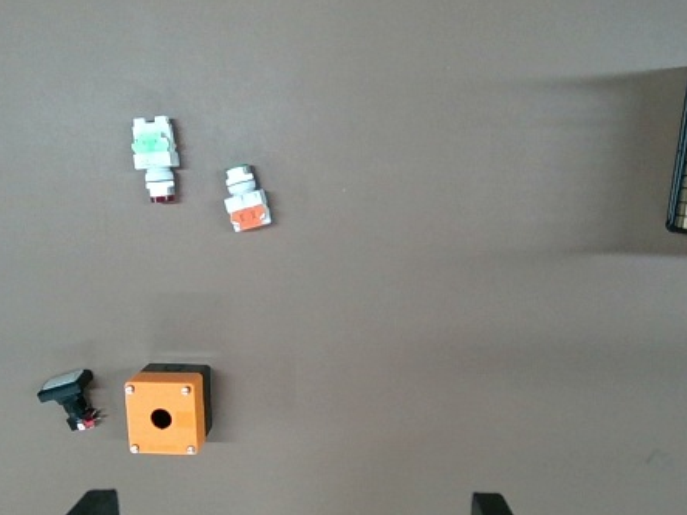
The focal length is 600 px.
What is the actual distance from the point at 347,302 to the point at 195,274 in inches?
6.44

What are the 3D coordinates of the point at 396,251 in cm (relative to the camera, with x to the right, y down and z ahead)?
(5.5, -0.6, 62.3)

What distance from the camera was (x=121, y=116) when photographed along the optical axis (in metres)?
0.62

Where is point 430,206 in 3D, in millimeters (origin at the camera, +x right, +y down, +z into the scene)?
(88, -51, 616)

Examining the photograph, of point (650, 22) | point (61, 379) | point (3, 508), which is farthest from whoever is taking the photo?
point (3, 508)

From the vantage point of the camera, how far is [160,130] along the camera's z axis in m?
0.59

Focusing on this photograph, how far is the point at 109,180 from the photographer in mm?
625

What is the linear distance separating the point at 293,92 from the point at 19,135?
11.38 inches

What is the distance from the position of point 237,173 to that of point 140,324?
0.657ft

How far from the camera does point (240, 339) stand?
2.108 ft

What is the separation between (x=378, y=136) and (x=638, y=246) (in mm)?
286

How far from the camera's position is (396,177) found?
61.3 centimetres

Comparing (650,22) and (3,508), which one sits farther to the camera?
(3,508)

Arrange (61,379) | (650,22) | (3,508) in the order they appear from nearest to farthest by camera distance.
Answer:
1. (650,22)
2. (61,379)
3. (3,508)

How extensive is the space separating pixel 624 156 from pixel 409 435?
0.36 meters

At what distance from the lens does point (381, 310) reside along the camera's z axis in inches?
24.88

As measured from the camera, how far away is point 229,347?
644 millimetres

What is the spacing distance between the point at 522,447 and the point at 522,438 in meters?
0.01

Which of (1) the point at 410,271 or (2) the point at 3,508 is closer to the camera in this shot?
(1) the point at 410,271

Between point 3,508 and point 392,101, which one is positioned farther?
point 3,508

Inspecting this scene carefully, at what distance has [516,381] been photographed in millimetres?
636

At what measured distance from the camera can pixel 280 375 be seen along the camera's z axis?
64.6 cm

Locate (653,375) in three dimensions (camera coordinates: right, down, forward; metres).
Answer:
(0.328, 0.125, 0.629)
